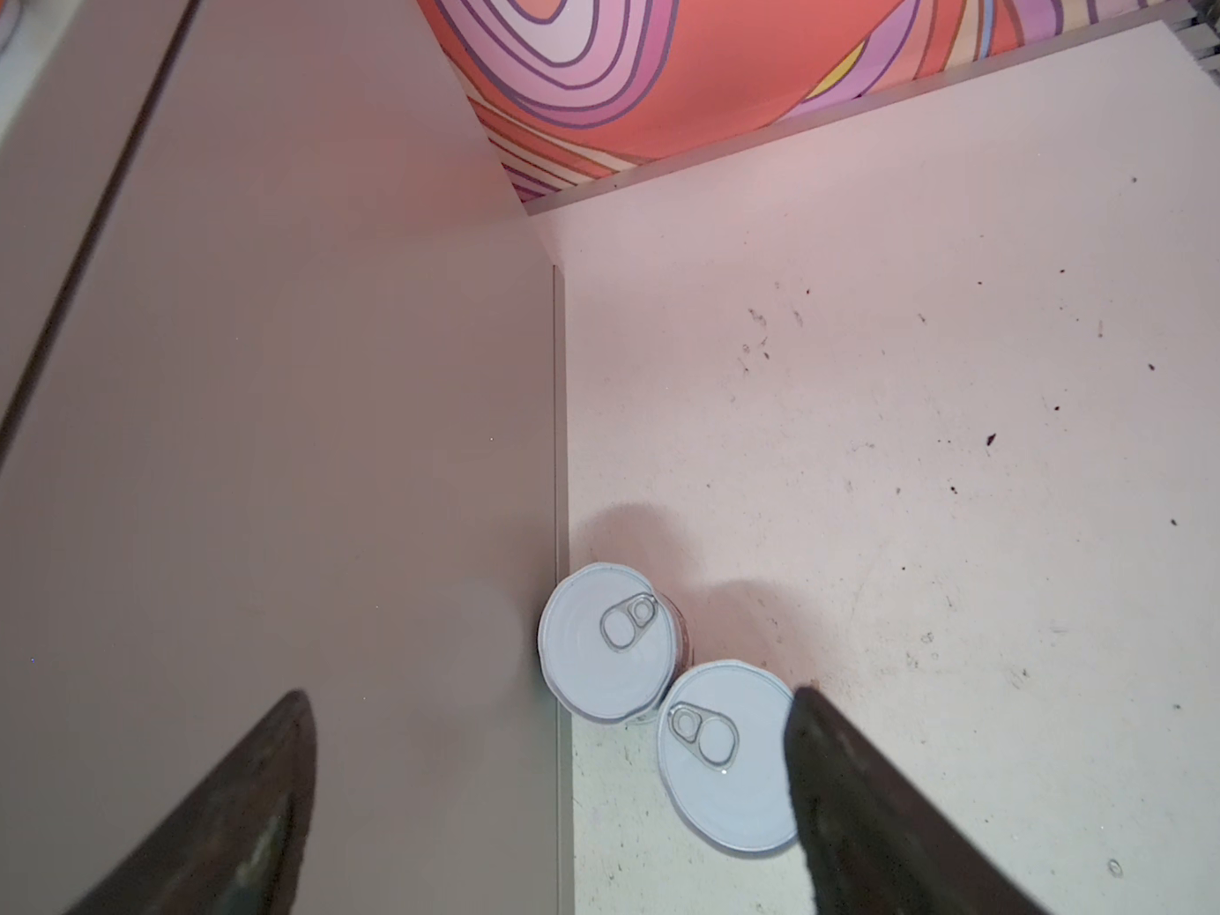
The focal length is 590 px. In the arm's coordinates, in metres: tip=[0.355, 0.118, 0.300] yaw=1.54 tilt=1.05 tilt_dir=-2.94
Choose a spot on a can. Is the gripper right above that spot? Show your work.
Can: pixel (612, 630)
Going straight down, the gripper lands at: (711, 744)
Gap right in the image ≈ -0.044 m
Gap up in the image ≈ 0.050 m
Image right, in the arm's axes = (cos(yaw), sin(yaw)) = (cos(1.54), sin(1.54)) = (0.031, 1.000)
Image up, in the arm's axes = (-sin(yaw), cos(yaw)) = (-1.000, 0.031)
Move = gap right * image right + gap up * image up = -0.044 * (0.031, 1.000) + 0.050 * (-1.000, 0.031) = (-0.051, -0.042) m
Goal = tip + move = (0.355, 0.118) + (-0.051, -0.042) = (0.304, 0.076) m
Distance to move = sqrt((-0.051)^2 + (-0.042)^2) = 0.066 m
Lined up (within 0.02 m)? 0.066 >= 0.02, so no
